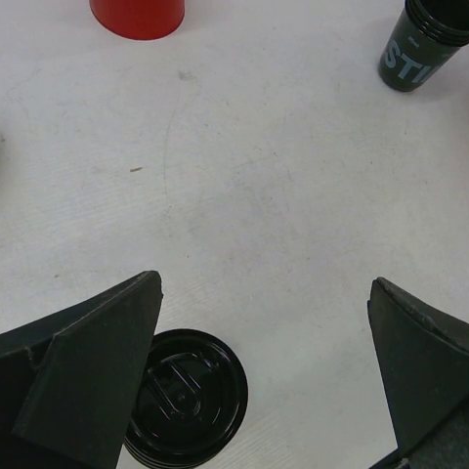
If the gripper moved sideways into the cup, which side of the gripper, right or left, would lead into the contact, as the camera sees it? left
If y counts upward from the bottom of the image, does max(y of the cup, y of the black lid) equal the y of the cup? yes
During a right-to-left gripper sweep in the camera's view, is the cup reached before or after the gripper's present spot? after
